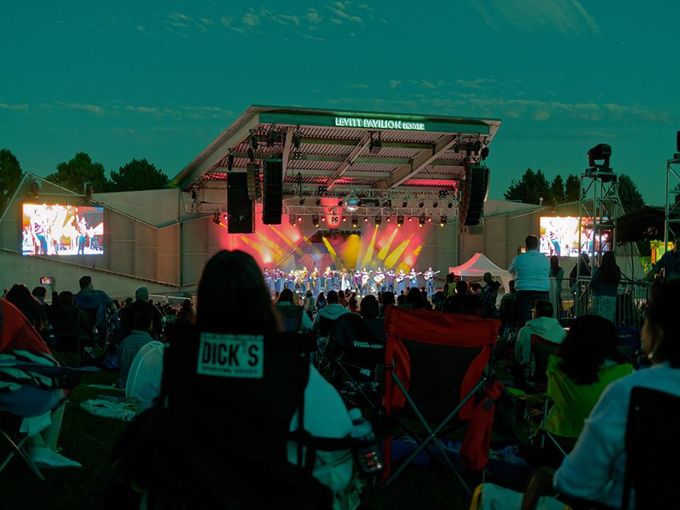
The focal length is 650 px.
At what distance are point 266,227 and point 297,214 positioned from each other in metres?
1.79

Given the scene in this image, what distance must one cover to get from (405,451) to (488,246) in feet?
74.0

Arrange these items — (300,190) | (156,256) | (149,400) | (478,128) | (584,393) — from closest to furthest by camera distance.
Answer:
(584,393)
(149,400)
(478,128)
(300,190)
(156,256)

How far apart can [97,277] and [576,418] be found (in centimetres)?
2017

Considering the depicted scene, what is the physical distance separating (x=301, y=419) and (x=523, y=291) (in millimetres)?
6146

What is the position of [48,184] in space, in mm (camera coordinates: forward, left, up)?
(21041, 9432, 2287)

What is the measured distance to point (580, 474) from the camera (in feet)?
5.02

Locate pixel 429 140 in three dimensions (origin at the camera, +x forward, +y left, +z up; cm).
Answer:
(1831, -253, 321)

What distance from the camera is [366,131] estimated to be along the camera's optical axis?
55.6ft

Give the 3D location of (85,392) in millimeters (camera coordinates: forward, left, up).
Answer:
(6307, 2469, -1332)

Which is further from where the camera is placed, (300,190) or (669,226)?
(300,190)

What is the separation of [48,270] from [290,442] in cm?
2022

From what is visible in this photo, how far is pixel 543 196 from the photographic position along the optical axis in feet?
178

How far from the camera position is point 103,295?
8.71m

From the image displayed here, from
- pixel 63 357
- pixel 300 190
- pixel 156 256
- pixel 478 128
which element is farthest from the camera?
pixel 156 256

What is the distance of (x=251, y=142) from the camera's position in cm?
1569

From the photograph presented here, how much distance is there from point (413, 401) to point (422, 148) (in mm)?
15647

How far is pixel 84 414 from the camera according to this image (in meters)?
5.19

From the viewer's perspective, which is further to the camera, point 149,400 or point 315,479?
point 149,400

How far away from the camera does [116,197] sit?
2304 cm

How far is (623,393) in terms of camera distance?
1477mm

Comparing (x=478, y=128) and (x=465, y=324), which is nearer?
(x=465, y=324)

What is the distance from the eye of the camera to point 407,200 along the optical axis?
838 inches
